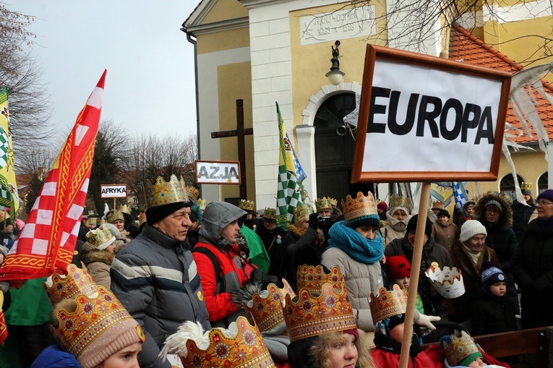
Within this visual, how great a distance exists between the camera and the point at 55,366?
2693mm

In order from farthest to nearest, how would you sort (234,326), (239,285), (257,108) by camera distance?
(257,108) > (239,285) > (234,326)

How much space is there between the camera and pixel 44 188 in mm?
4301

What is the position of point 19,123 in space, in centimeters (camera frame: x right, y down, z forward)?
(-957, -226, 2392)

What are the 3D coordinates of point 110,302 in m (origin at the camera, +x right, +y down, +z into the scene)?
(-0.78, 0.56, 3.02)

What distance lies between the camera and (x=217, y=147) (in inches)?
795

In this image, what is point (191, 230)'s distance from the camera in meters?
7.85

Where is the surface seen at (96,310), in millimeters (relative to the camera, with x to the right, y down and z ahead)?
(-822, 578, 2932)

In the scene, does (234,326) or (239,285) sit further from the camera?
(239,285)

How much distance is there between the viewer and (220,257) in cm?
477

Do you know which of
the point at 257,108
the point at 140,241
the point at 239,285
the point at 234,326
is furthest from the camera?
the point at 257,108

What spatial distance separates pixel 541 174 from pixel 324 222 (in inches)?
416

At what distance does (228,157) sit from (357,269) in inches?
598

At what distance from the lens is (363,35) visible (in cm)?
1669

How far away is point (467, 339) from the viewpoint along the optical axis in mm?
4023

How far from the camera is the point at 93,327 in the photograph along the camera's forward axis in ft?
9.46

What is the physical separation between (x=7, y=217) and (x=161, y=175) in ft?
22.8

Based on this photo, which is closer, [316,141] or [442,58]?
[442,58]

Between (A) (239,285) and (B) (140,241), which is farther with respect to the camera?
(A) (239,285)

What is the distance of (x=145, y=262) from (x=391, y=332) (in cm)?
149

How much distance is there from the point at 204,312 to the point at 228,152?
16148mm

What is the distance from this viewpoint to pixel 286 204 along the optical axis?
9.79 meters

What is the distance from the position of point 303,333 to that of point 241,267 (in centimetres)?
197
